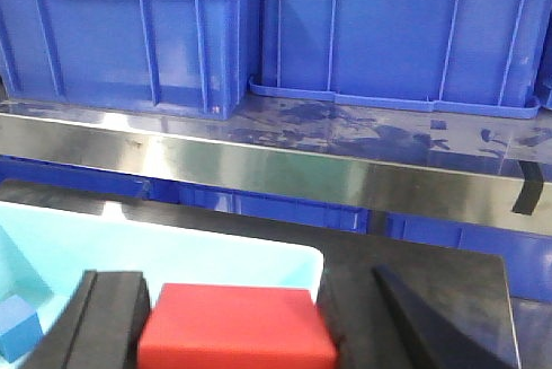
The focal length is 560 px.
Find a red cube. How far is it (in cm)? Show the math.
Position in the image: (238, 359)
Endpoints: (139, 363), (335, 363)
Span in pixels = 335 - 139 = 196 px
Real span ≈ 3.3 cm
Distance = focal length × real span / span in pixels = 560 × 3.3 / 196 = 9.4 cm
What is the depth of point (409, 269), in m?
0.582
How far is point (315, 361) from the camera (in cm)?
10.0
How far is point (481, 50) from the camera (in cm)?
65.7
